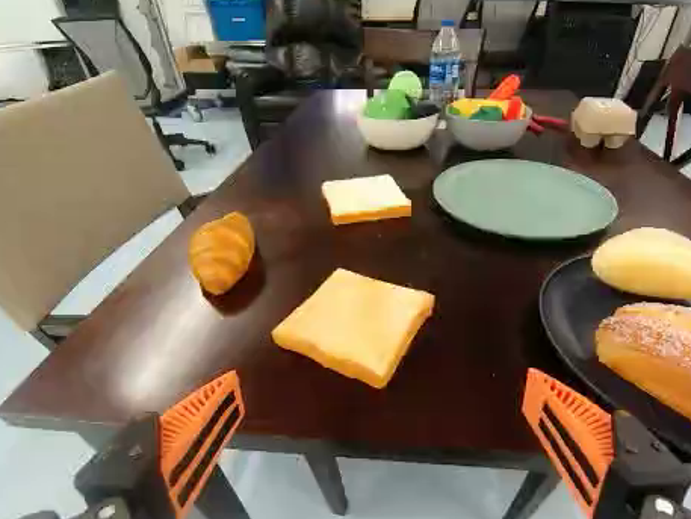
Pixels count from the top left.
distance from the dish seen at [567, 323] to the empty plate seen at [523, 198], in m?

0.270 m.

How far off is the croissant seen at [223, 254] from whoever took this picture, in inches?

15.7 in.

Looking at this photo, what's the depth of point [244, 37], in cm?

342.8 cm.

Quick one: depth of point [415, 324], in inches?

12.5 in.

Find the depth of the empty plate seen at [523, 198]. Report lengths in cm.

53.1 cm.

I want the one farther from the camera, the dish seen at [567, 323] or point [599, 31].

Point [599, 31].

